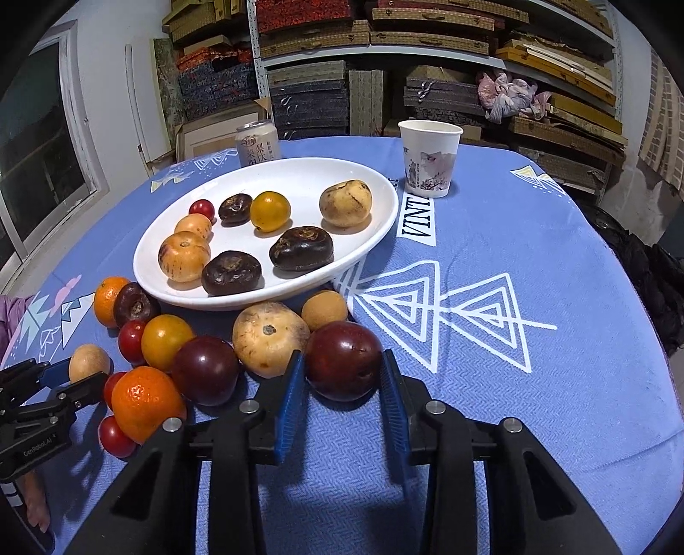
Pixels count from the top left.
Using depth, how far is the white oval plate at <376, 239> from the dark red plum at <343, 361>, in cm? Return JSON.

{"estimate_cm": 8.7}

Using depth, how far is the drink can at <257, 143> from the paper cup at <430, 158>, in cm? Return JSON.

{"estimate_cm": 23.3}

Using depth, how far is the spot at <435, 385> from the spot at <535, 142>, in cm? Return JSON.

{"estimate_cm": 131.2}

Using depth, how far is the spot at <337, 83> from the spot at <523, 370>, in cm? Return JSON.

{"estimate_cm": 132.9}

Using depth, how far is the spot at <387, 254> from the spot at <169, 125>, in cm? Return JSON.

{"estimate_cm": 170.8}

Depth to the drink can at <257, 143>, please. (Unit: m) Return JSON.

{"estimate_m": 0.314}

